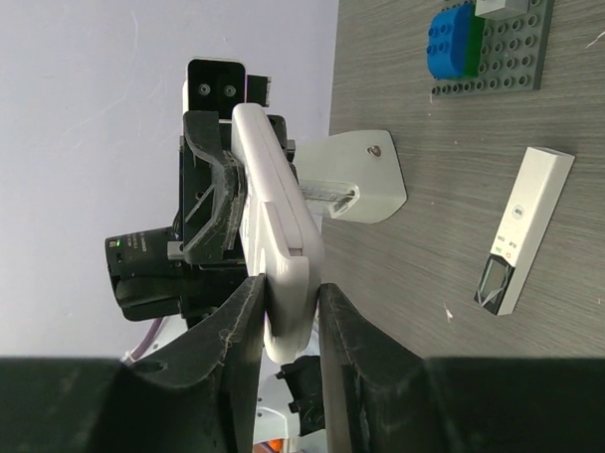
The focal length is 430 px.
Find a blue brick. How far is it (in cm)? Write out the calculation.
Pixel: (451, 22)
Opposite edges: (429, 37), (467, 43)
Span in the image = sqrt((467 - 429)^2 + (43 - 37)^2) = 38 px
True span: about 3.7 cm
Depth = focal length * true span / span in the image = 430 * 3.7 / 38 = 41.9 cm
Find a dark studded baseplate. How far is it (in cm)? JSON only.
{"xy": [515, 37], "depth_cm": 37.7}
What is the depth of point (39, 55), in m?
0.588
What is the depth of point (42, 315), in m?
0.676
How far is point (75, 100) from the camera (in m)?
0.620
